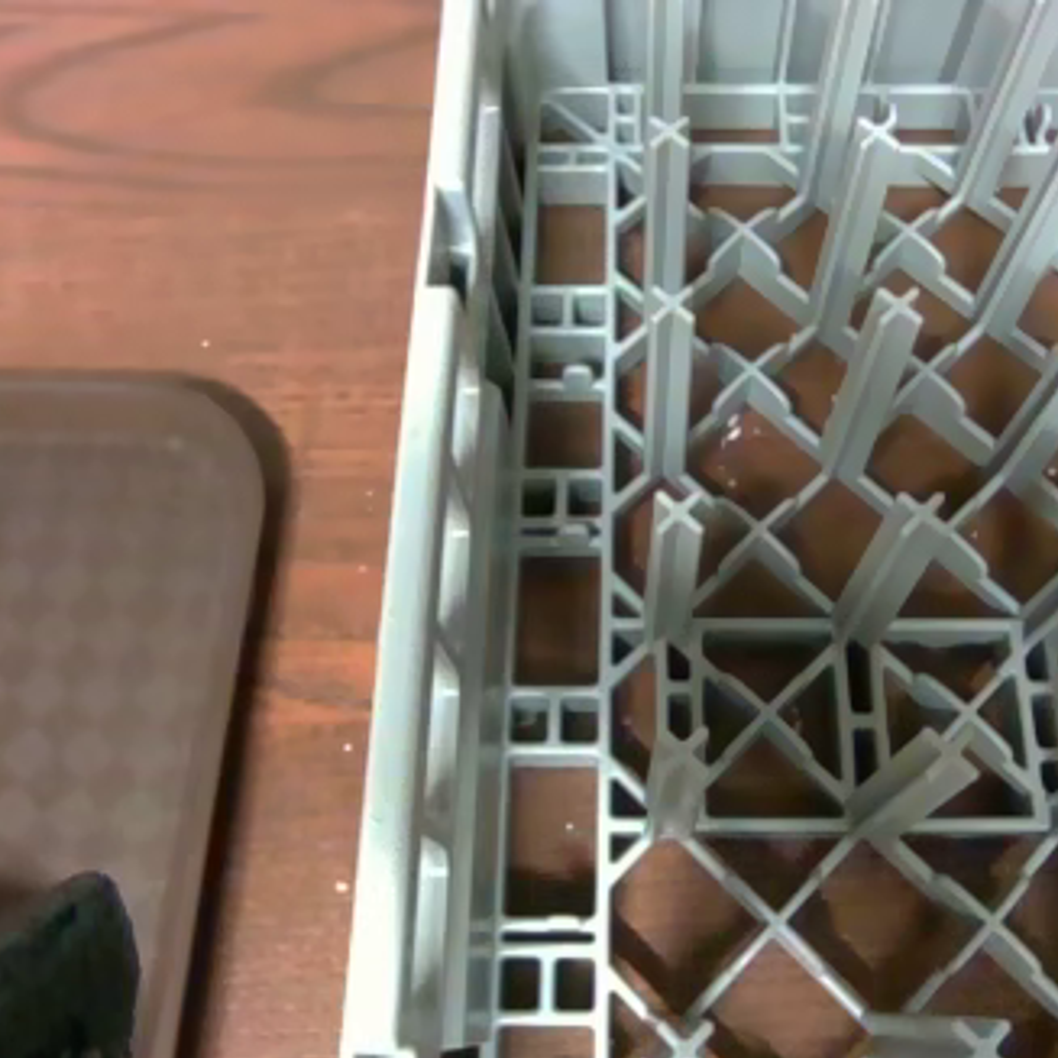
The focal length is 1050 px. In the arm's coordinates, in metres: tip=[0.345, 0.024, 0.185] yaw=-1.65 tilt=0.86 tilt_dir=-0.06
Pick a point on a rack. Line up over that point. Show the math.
Rack: at (965, 648)
Going straight down, the gripper lands at: (641, 1022)
Gap right in the image ≈ 0.091 m
Gap up in the image ≈ 0.097 m
Image right, in the arm's axes = (cos(yaw), sin(yaw)) = (cos(-1.65), sin(-1.65)) = (-0.079, -0.997)
Image up, in the arm's axes = (-sin(yaw), cos(yaw)) = (0.997, -0.079)
Move = gap right × image right + gap up × image up = 0.091 × (-0.079, -0.997) + 0.097 × (0.997, -0.079) = (0.090, -0.098) m
New position = tip + move = (0.345, 0.024) + (0.090, -0.098) = (0.435, -0.074) m
Distance to move = √(0.090² + (-0.098)²) = 0.133 m
Already lined up (within 0.02 m)? 0.133 ≥ 0.02, so no
